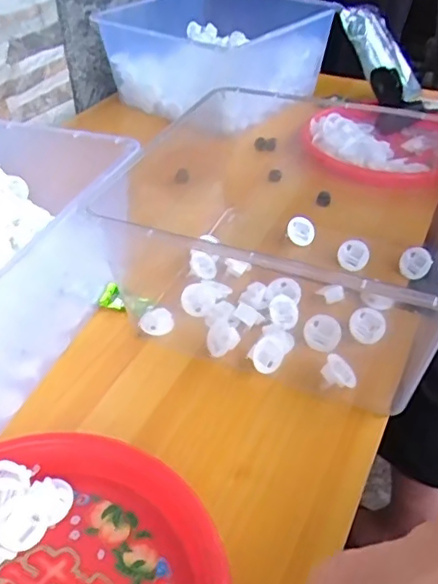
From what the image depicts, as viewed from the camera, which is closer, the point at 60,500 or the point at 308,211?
the point at 60,500

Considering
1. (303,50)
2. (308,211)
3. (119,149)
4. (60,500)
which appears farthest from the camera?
(303,50)

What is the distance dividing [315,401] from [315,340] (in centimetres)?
6.5

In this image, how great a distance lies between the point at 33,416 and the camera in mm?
451

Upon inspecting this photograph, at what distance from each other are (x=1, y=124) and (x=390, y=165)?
1.522 feet

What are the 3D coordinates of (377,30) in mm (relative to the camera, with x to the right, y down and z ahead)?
(227, -374, 797)

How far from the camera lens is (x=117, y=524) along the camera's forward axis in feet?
1.261

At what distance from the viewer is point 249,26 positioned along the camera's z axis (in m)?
0.894

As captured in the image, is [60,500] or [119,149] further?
[119,149]

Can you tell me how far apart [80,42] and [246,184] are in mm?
361

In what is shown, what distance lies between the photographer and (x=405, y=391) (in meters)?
0.445

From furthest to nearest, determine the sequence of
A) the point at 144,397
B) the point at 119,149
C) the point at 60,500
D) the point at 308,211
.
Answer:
1. the point at 308,211
2. the point at 119,149
3. the point at 144,397
4. the point at 60,500

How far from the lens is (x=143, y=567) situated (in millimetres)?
364

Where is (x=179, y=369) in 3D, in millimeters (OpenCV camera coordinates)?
(-35, 68, 494)

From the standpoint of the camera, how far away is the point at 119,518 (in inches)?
15.28

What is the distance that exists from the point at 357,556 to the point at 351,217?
0.531 m

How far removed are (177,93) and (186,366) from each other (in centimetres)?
52.9

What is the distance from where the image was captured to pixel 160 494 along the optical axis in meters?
0.389

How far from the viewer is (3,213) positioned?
55.7cm

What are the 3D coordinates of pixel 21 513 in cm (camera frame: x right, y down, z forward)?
(-13.2, 14.8, 37.5)

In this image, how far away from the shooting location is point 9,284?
516 millimetres

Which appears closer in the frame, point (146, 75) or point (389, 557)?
point (389, 557)

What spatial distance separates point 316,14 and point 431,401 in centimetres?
55.4
